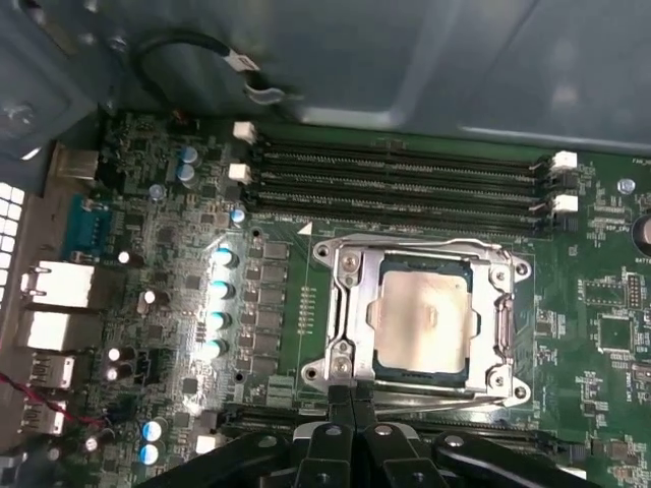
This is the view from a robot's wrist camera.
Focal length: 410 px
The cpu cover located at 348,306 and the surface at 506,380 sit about 75 mm from each other.
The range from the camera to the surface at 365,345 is 177 mm.
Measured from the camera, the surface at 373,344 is 177 mm away.
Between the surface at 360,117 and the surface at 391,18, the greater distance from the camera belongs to the surface at 360,117.
